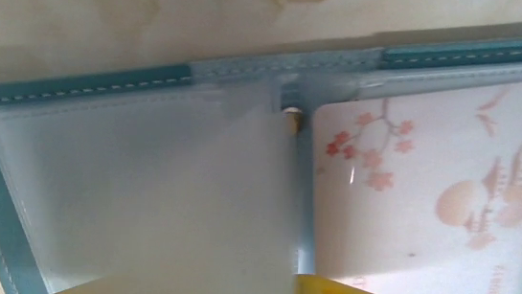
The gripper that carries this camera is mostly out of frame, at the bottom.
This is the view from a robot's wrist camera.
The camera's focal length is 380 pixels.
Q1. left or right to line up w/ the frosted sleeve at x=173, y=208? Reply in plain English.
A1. The side of the gripper that the frosted sleeve at x=173, y=208 is on is the left.

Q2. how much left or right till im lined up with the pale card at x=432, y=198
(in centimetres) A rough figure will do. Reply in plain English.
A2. The side-to-side move that centers the gripper on the pale card at x=432, y=198 is 5 cm to the right.

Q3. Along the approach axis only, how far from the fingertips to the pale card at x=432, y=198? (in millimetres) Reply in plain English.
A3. The along-axis distance from the fingertips to the pale card at x=432, y=198 works out to 12 mm.

